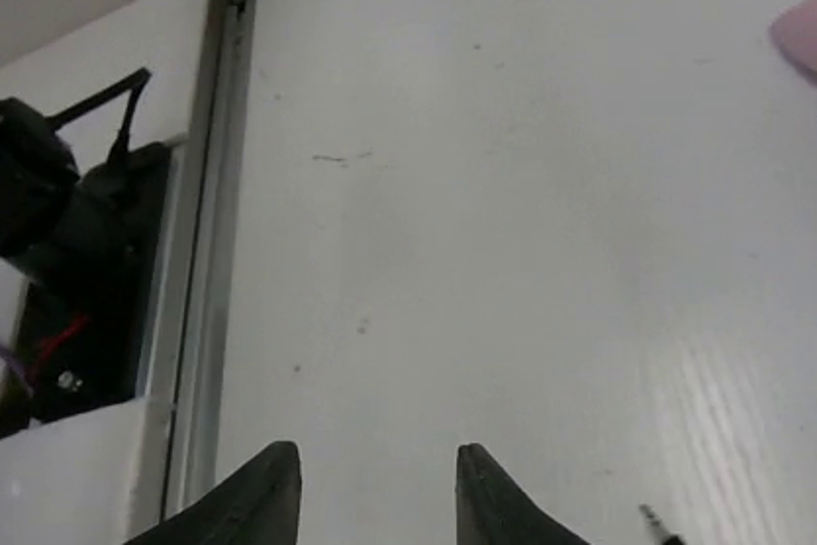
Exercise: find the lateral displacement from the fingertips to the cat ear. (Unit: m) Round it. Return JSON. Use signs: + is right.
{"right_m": 0.18}
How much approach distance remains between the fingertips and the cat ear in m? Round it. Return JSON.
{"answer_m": 0.25}
